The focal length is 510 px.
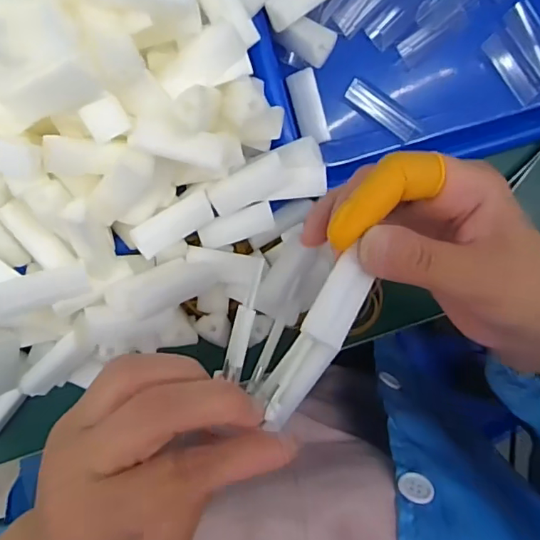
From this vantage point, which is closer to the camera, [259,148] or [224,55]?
[224,55]

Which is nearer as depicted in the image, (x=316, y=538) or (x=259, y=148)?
(x=316, y=538)

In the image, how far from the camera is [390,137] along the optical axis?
0.346 m

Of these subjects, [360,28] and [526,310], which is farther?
[360,28]

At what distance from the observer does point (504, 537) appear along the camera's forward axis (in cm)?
28.6

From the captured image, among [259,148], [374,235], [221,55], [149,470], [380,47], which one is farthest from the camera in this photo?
[380,47]

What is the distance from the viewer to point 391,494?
29.2 centimetres

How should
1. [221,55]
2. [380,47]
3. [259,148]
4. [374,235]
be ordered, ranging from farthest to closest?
[380,47]
[259,148]
[221,55]
[374,235]

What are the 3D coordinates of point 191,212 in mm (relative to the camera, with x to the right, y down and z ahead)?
(-44, -32, 283)

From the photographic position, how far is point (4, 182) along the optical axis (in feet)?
0.802

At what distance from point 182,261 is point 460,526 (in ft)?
0.693

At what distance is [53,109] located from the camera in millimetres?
232

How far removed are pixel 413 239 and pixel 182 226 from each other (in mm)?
132

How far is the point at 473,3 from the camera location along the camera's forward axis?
0.342 metres

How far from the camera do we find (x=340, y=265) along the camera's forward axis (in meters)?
0.207

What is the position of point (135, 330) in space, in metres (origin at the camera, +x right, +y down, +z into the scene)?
(-0.074, 0.033, 0.280)

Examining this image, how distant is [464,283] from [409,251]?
28 millimetres

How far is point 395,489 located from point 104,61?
270 mm

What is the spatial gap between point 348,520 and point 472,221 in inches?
6.89

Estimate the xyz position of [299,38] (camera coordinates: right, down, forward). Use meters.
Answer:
(0.017, -0.134, 0.295)

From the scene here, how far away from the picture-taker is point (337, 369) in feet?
1.711

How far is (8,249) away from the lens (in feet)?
0.897

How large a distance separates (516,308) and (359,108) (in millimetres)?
182
